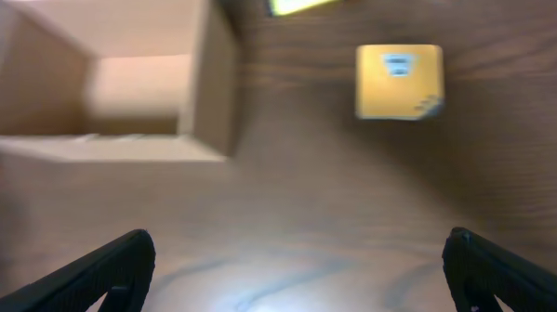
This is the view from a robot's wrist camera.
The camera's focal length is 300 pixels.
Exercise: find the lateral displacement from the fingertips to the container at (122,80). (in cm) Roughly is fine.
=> 21 to the left
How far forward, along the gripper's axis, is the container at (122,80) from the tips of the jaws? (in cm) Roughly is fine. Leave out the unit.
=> 28
